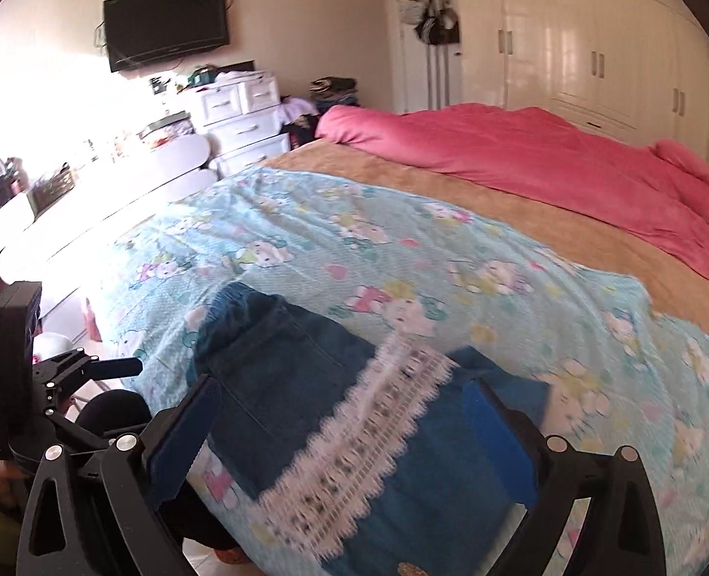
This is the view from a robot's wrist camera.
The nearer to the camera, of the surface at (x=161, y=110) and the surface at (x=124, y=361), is the surface at (x=124, y=361).
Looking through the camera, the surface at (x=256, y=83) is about 1.3 m away.
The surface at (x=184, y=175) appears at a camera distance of 1.2 m.
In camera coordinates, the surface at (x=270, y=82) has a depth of 1.4 m.
